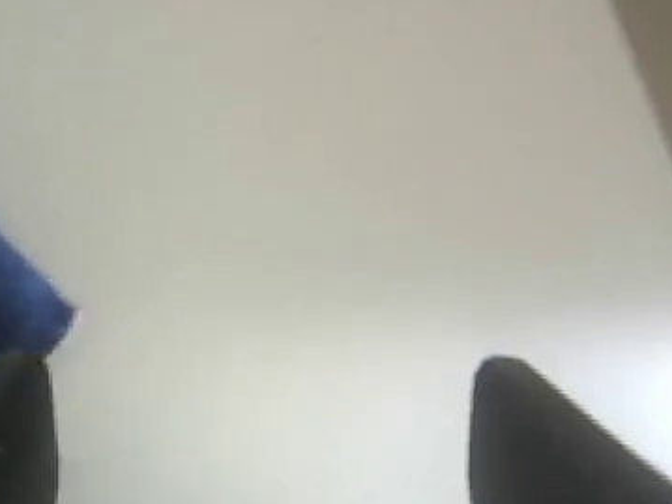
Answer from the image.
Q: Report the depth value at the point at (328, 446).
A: About 25.3 cm
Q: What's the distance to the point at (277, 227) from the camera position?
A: About 24.3 cm
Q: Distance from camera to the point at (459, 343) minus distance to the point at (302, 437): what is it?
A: About 4.5 cm
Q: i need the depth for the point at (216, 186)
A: About 22.9 cm
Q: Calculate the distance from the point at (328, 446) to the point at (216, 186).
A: About 7.7 cm
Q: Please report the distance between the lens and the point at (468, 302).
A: About 29.6 cm
